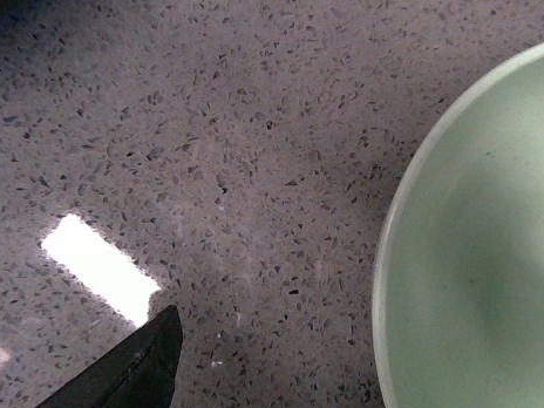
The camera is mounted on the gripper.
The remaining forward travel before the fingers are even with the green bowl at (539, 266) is 1.9 inches.
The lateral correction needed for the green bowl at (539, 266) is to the right.
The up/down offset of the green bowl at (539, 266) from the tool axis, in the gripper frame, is 0.9 inches down.
